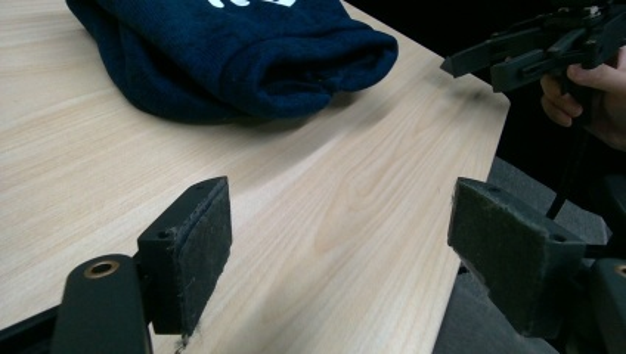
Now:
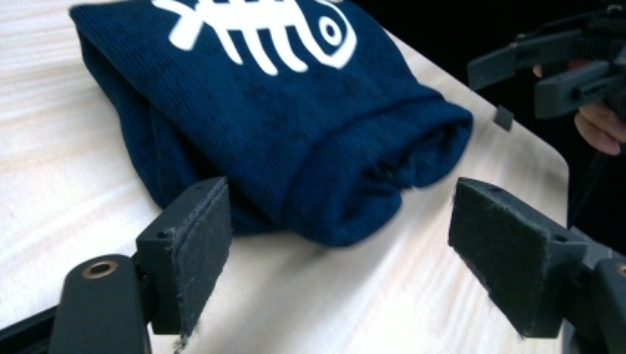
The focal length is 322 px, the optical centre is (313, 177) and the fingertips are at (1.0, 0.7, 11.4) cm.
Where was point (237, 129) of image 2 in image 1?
[184, 30]
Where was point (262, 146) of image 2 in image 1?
[203, 42]
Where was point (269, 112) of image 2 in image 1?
[211, 24]
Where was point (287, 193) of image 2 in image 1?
[221, 71]
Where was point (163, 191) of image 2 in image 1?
[131, 83]
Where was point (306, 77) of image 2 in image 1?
[247, 9]
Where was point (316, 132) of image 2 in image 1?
[248, 35]
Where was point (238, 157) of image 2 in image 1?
[184, 47]
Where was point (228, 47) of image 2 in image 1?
out of view
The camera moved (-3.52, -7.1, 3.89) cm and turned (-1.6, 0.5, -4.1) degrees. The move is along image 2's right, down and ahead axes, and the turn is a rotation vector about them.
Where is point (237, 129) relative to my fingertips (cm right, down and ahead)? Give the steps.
In image 1: (184, 30)
Lens distortion: small
Without the rotation = (184, 30) rotated by (1.6, -0.5, 4.1) degrees = (190, 9)
Disparity in y = 9 − 129 = -120 px
Pixels from centre = 9 − 177 = -168 px
Depth = (focal length × move down − pixels from centre × move ahead) ÷ disparity = (322 × (-7.1) − (-168) × 3.89) ÷ (-120) = (-2286.2 − (-653.52)) ÷ (-120) = -1632.68 ÷ (-120) = 13.6 cm
Right of the camera = (x − centre x) × depth ÷ focal length = (237 − 313) × 13.6 ÷ 322 = -3.2 cm
Down from the camera = (y − centre y) × depth ÷ focal length = (129 − 177) × 13.6 ÷ 322 = -2.0 cm
From the fingertips = (right, down, depth) − fingertips = (-3.2, -2.0, 13.6) − (1.0, 0.7, 11.4) = (-4.2, -2.7, 2.2) cm
Would the fingertips close on that exact spot? no
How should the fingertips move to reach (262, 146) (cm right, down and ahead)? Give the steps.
In image 1: (203, 42)
Lens distortion: small
Without the rotation = (203, 42) rotated by (1.6, -0.5, 4.1) degrees = (209, 23)
Disparity in y = 23 − 146 = -123 px
Pixels from centre = 23 − 177 = -154 px
Depth = (focal length × move down − pixels from centre × move ahead) ÷ disparity = (322 × (-7.1) − (-154) × 3.89) ÷ (-123) = (-2286.2 − (-599.06)) ÷ (-123) = -1687.14 ÷ (-123) = 13.7 cm
Right of the camera = (x − centre x) × depth ÷ focal length = (262 − 313) × 13.7 ÷ 322 = -2.2 cm
Down from the camera = (y − centre y) × depth ÷ focal length = (146 − 177) × 13.7 ÷ 322 = -1.3 cm
From the fingertips = (right, down, depth) − fingertips = (-2.2, -1.3, 13.7) − (1.0, 0.7, 11.4) = (-3.2, -2.0, 2.3) cm
Would the fingertips close on that exact spot? no
